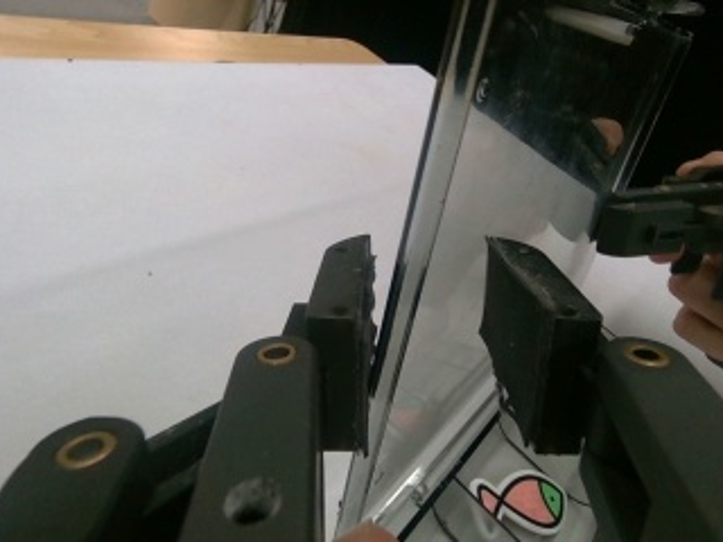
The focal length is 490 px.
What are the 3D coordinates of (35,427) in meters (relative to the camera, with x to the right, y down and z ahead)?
(-0.102, 0.049, 0.156)

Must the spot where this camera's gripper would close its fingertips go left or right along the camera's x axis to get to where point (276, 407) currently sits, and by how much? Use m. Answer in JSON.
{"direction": "left", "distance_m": 0.025}

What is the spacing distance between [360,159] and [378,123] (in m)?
0.08

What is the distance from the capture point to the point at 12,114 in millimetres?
260

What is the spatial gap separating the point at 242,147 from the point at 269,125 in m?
0.04

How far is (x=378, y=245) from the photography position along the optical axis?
29.8cm

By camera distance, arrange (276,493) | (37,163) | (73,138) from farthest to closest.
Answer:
(73,138), (37,163), (276,493)

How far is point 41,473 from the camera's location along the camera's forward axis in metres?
0.06

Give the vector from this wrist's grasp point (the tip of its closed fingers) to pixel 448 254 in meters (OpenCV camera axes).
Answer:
(0.003, -0.005, -0.013)

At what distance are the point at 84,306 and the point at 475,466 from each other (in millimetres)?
170

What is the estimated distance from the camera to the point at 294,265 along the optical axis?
256mm

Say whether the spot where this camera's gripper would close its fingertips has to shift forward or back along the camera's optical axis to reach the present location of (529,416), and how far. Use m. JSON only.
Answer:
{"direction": "back", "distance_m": 0.028}

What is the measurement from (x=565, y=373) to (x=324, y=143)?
313mm

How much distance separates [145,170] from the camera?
26.6 cm

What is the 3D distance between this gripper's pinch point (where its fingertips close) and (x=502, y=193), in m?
0.03

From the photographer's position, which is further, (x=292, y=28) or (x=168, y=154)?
(x=292, y=28)

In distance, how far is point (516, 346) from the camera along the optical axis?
3.55 inches

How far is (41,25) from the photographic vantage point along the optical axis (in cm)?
36.8

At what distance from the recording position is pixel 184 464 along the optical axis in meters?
0.07

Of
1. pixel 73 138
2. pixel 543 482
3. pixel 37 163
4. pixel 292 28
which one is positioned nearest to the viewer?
pixel 543 482

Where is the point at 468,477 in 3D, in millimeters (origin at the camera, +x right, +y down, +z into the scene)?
(44, 84, 198)

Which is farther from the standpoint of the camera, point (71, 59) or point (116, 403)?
point (71, 59)

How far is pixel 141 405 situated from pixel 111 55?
0.31 metres

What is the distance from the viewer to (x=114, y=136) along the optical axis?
27.7 centimetres

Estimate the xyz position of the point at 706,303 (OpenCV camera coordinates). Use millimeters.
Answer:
(188, 18, 258)

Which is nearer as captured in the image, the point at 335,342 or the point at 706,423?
the point at 706,423

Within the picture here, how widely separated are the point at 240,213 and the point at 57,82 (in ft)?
0.47
